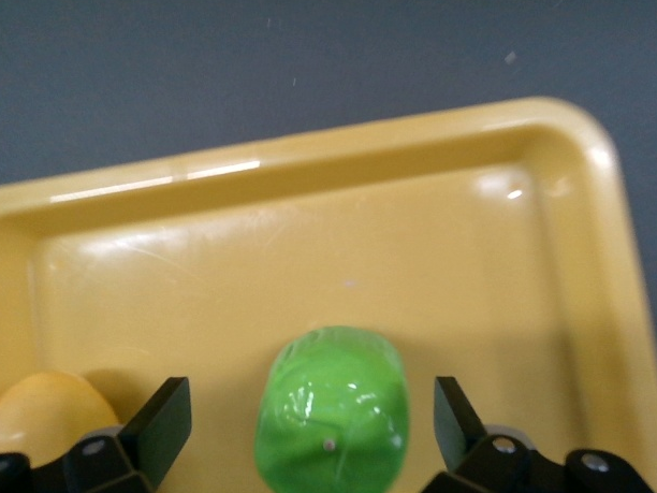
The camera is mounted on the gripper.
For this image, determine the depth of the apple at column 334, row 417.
approx. 5.8 in
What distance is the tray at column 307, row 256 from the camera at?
approx. 9.0 in
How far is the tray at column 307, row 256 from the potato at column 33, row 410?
approx. 5.7 in
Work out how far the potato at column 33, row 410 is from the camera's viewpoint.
approx. 7.3 in
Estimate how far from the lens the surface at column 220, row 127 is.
approx. 9.3 in
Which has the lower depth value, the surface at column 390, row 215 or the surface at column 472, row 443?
the surface at column 472, row 443
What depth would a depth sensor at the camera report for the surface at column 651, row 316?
approx. 8.6 in
